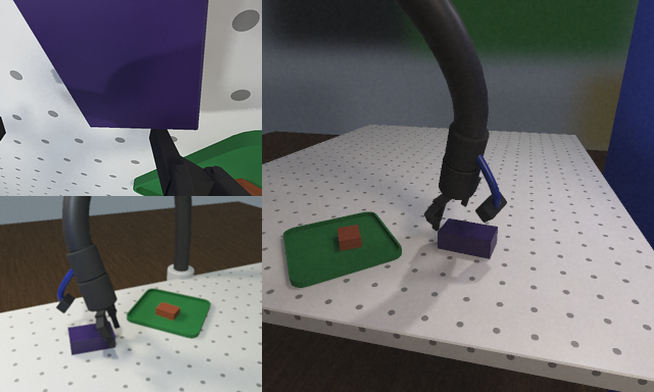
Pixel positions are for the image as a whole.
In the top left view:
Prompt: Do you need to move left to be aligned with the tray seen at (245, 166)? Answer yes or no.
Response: no

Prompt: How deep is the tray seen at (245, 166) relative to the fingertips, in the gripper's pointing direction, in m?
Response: 0.030 m

